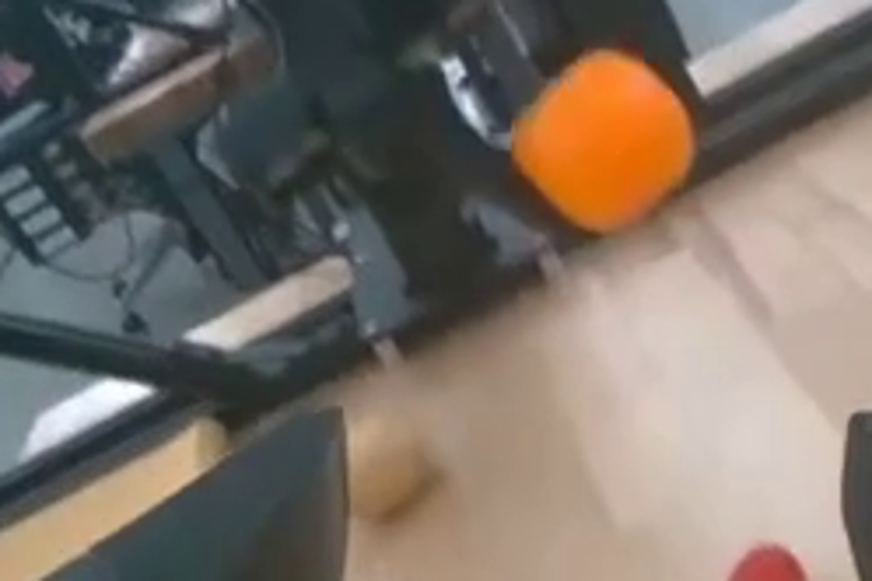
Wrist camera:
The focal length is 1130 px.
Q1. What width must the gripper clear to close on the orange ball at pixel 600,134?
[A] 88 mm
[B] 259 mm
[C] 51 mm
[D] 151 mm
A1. C

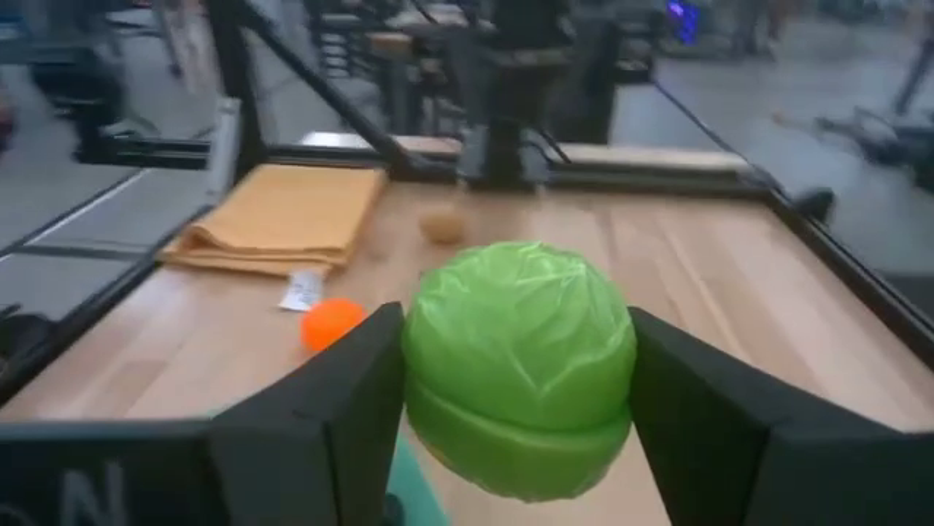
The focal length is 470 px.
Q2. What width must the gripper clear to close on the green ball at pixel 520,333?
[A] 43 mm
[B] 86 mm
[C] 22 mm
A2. A

